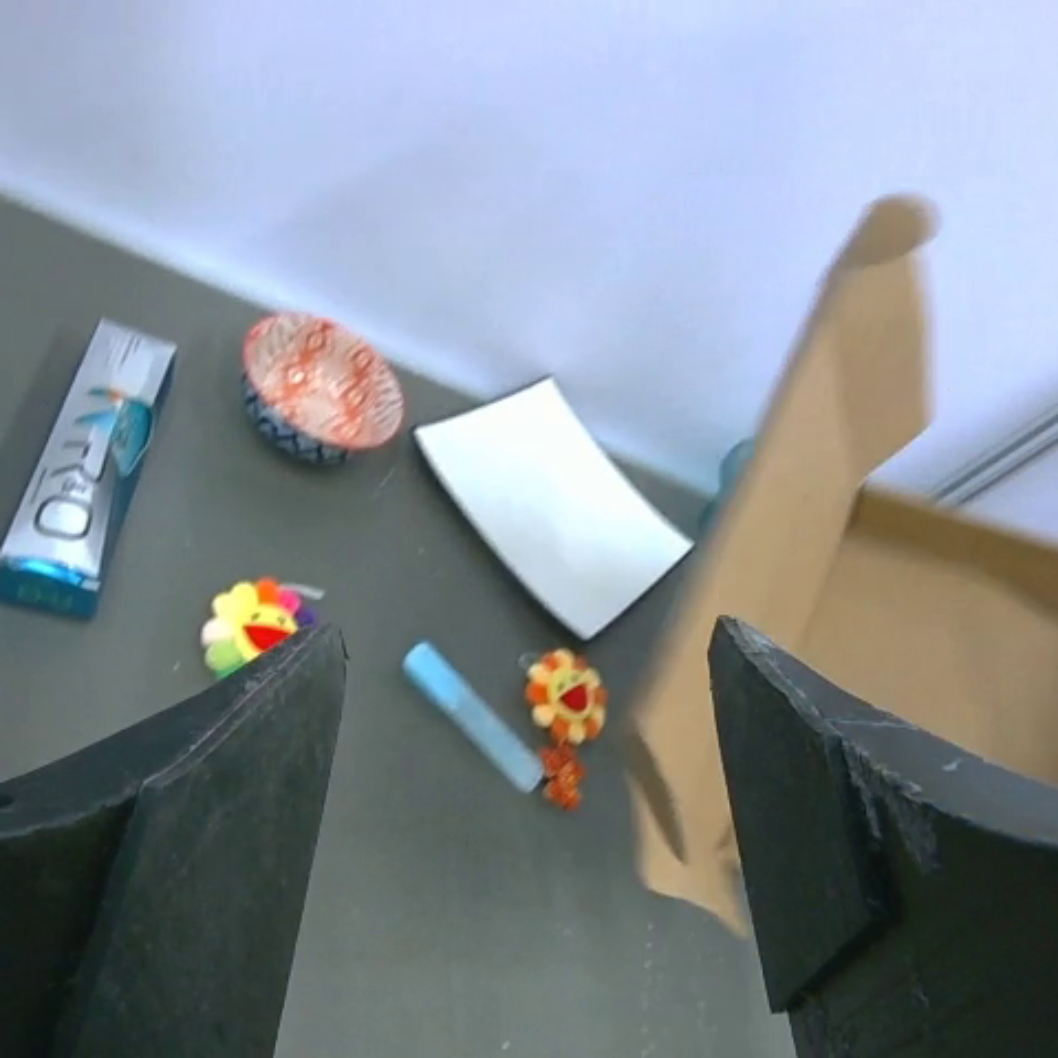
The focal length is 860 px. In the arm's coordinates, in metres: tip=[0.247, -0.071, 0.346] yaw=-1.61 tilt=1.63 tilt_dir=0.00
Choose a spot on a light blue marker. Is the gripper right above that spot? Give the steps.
Light blue marker: at (430, 673)
Where the gripper would land: (61, 1047)
Offset right in the image ≈ 0.140 m
Offset up in the image ≈ 0.229 m
Image right, in the arm's axes = (cos(yaw), sin(yaw)) = (cos(-1.61), sin(-1.61)) = (-0.039, -0.999)
Image up, in the arm's axes = (-sin(yaw), cos(yaw)) = (0.999, -0.039)
Move = offset right * image right + offset up * image up = 0.140 * (-0.039, -0.999) + 0.229 * (0.999, -0.039) = (0.223, -0.149) m
New position = tip + move = (0.247, -0.071) + (0.223, -0.149) = (0.470, -0.220) m
Distance to move = sqrt(0.223^2 + (-0.149)^2) = 0.268 m
Lined up (within 0.02 m)? 0.268 >= 0.02, so no
